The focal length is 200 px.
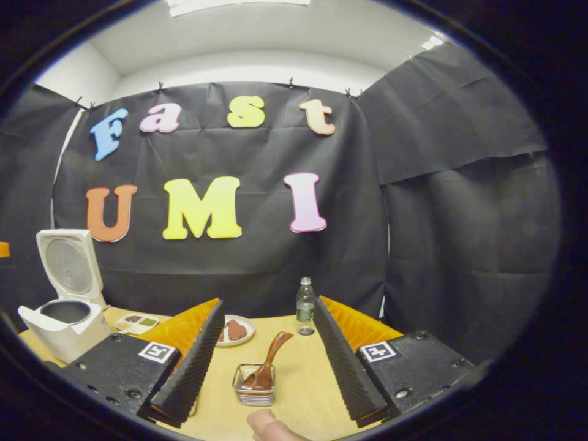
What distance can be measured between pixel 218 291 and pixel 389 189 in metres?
0.990

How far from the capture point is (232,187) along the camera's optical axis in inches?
32.48

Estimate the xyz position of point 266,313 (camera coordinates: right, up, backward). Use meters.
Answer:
(-0.113, -0.474, -0.793)

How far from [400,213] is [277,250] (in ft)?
2.066

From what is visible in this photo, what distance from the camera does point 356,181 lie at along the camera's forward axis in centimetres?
95.8

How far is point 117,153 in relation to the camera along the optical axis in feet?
2.054

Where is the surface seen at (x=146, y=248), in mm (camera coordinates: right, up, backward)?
(-632, -137, -668)

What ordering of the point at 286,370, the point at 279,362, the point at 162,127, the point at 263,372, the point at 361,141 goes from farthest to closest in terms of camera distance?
1. the point at 361,141
2. the point at 162,127
3. the point at 279,362
4. the point at 286,370
5. the point at 263,372

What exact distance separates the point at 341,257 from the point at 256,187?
1.773ft

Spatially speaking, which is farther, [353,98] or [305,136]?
[353,98]

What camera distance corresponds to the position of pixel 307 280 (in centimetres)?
58.0

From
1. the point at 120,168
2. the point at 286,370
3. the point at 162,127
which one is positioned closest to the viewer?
the point at 286,370

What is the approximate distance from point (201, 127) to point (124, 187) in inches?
19.64

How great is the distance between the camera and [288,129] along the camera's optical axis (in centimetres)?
91.1

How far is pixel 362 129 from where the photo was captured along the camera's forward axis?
996 millimetres

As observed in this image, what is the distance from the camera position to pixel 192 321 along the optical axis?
9.6 centimetres

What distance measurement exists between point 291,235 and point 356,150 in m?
0.627

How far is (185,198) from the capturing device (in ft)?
2.493

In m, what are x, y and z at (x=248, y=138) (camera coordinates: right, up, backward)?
(-0.204, 0.448, -0.856)

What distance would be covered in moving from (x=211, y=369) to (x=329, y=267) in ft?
2.292

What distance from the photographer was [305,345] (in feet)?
1.567

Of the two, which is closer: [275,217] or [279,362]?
[279,362]

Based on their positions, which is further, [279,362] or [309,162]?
[309,162]
